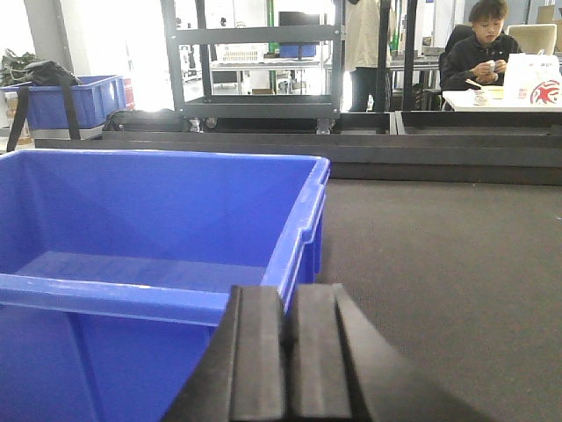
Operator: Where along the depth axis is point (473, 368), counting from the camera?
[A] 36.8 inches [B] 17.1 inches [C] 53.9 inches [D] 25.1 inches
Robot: [B]
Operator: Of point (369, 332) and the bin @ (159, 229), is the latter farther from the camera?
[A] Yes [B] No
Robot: [A]
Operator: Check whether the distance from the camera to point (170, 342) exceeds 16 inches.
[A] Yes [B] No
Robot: [B]
